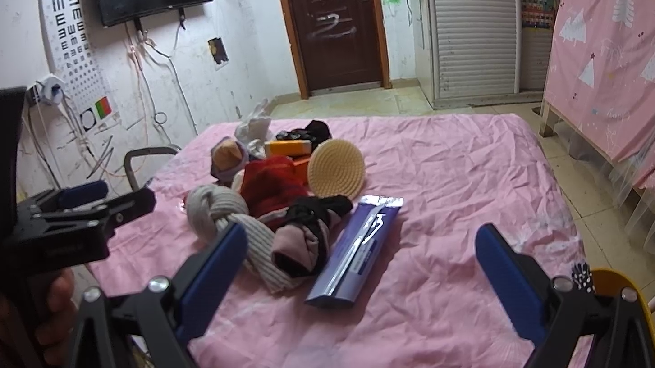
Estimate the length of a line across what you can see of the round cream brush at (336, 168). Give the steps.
Physical span ≈ 6.3 cm
Endpoints: (307, 166), (365, 170)
Span in pixels = √((365 - 307)² + (170 - 166)²) = 58 px
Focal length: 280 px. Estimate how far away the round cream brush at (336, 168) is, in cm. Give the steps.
Depth = focal length × physical span / span in pixels = 280 × 6.3 / 58 = 30.4 cm
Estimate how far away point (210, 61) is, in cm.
157.3
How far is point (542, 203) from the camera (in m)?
0.221
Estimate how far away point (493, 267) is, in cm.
9.3
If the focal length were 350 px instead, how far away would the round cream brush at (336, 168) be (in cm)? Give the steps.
Depth = focal length × physical span / span in pixels = 350 × 6.3 / 58 = 38.0 cm
